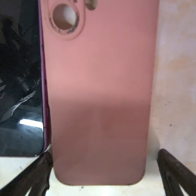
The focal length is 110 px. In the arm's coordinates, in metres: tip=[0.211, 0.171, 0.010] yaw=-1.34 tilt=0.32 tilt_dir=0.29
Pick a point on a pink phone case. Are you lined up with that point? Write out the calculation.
Pink phone case: at (99, 93)
Where the gripper would land: (103, 155)
Offset right in the image ≈ -0.002 m
Offset up in the image ≈ 0.052 m
Image right, in the arm's axes = (cos(yaw), sin(yaw)) = (cos(-1.34), sin(-1.34)) = (0.229, -0.973)
Image up, in the arm's axes = (-sin(yaw), cos(yaw)) = (0.973, 0.229)
Move = offset right × image right + offset up × image up = -0.002 × (0.229, -0.973) + 0.052 × (0.973, 0.229) = (0.050, 0.014) m
Target = tip + move = (0.211, 0.171) + (0.050, 0.014) = (0.261, 0.185) m
Distance to move = √(0.050² + 0.014²) = 0.052 m
Lined up (within 0.02 m)? 0.052 ≥ 0.02, so no
